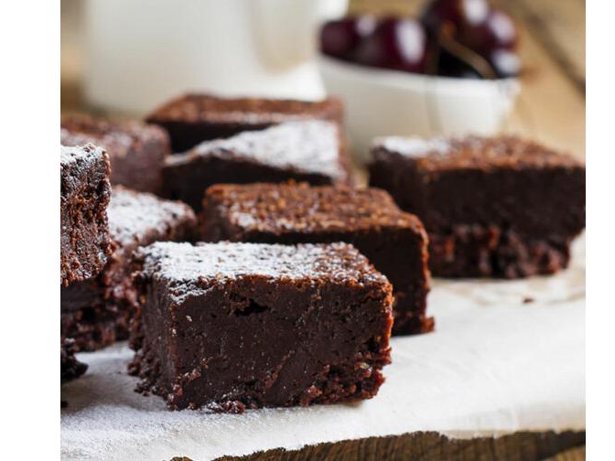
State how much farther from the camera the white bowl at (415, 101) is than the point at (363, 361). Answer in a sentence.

My estimate is 28.2 cm.

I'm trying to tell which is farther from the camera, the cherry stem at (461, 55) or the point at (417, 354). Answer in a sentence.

The cherry stem at (461, 55), it's more distant.

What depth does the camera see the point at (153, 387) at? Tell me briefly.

52.9 cm from the camera.

